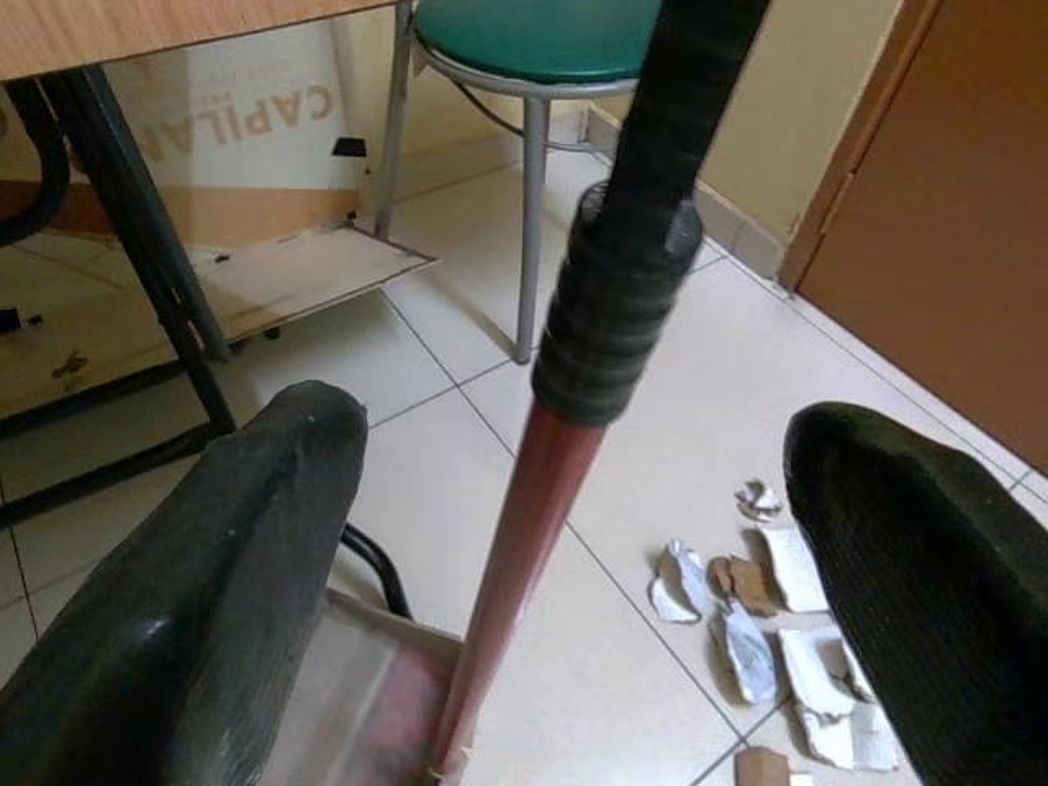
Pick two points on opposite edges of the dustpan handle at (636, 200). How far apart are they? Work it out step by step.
True span ≈ 1.7 cm
Opposite edges: (594, 186), (699, 222)
Span in the image = √((699 − 594)² + (222 − 186)²) = 111 px
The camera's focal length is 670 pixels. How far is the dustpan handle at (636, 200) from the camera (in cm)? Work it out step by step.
Depth = focal length × true span / span in the image = 670 × 1.7 / 111 = 10.3 cm
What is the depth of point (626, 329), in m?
0.111
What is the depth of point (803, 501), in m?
0.098
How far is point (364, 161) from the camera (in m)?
1.133
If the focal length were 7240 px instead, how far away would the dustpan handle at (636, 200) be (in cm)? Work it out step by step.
Depth = focal length × true span / span in the image = 7240 × 1.7 / 111 = 110.9 cm
